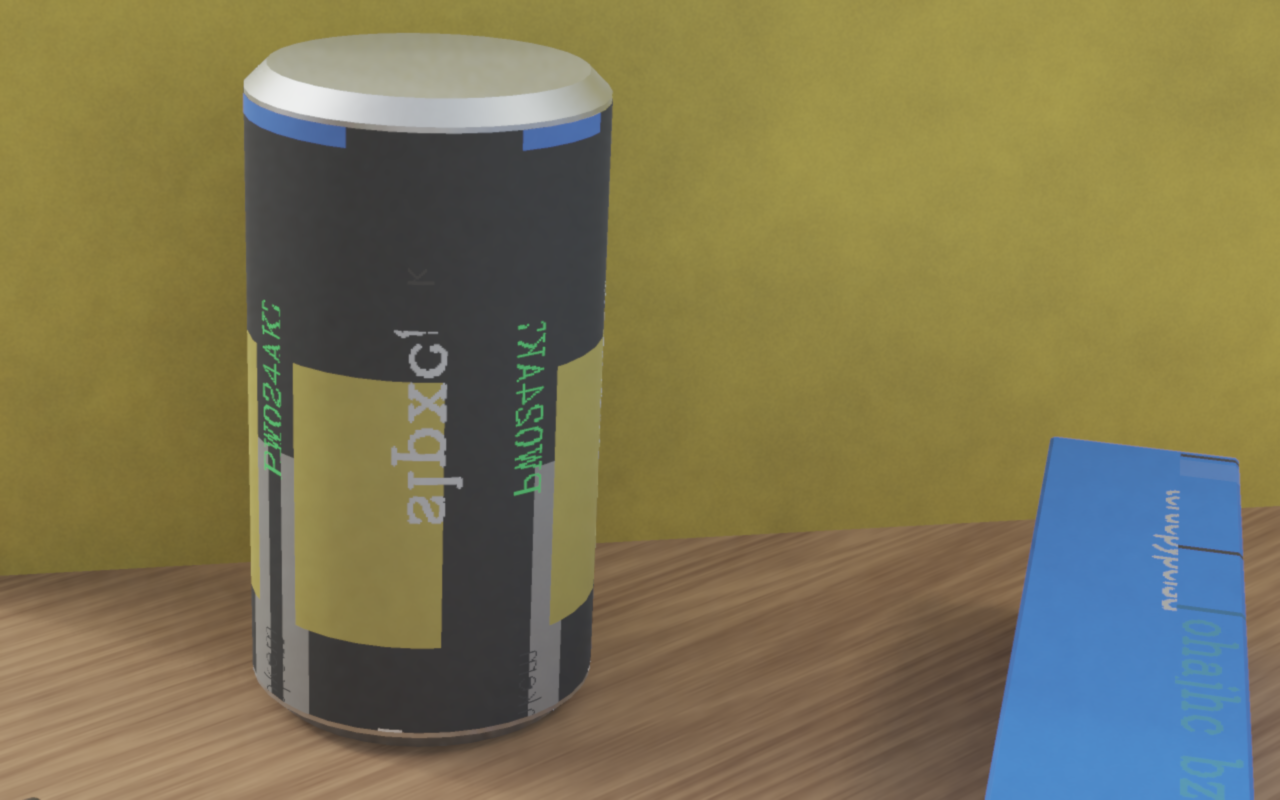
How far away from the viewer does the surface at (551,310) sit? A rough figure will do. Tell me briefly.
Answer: Maybe 396 millimeters.
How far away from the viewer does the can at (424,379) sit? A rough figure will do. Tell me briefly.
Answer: Maybe 390 millimeters.
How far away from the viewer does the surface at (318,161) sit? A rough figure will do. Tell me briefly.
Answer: Maybe 381 millimeters.
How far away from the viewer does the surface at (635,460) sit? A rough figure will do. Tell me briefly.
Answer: Maybe 506 millimeters.
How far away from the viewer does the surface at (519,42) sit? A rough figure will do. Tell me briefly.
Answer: Maybe 427 millimeters.
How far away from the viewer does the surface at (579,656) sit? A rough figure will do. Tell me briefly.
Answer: Maybe 431 millimeters.
